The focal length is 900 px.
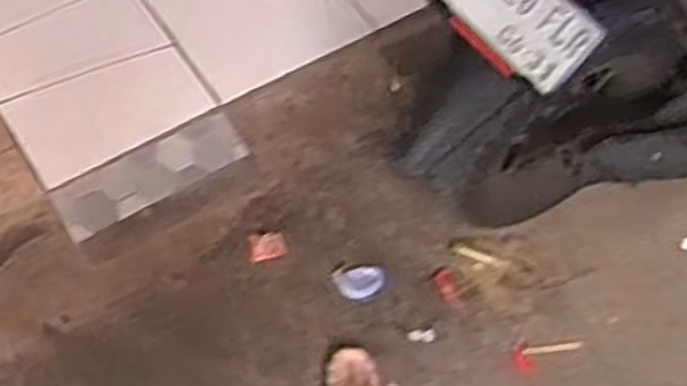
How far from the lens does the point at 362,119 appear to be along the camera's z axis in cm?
208.6

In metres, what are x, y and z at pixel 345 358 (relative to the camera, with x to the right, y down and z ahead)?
(0.001, 0.313, 1.706)

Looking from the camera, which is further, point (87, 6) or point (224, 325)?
point (87, 6)

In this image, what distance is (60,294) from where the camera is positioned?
1.722 metres

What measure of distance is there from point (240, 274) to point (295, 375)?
0.794ft

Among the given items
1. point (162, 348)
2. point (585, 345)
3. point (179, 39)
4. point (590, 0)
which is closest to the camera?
point (590, 0)

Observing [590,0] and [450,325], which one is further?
[450,325]

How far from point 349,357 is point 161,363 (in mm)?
357

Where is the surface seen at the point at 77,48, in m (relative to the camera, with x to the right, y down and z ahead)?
(-0.623, -0.341, 2.062)

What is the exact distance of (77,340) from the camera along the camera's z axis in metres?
1.687

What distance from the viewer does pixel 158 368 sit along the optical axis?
5.475ft

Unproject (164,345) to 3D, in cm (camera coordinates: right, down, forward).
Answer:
(-34.4, 29.3, 169.5)

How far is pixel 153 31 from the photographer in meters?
2.051

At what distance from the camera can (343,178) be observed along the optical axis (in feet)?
6.393

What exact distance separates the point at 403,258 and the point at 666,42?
61.3 centimetres

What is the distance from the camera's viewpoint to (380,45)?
2.193m

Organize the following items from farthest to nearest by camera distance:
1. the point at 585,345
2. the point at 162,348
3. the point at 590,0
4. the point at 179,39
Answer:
the point at 179,39 → the point at 585,345 → the point at 162,348 → the point at 590,0

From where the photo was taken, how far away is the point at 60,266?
1.747m

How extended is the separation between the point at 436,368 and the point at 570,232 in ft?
1.364

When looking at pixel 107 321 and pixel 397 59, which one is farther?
pixel 397 59

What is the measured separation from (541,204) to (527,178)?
2.64 inches

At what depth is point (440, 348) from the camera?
1.792m

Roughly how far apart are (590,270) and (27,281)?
3.750 ft
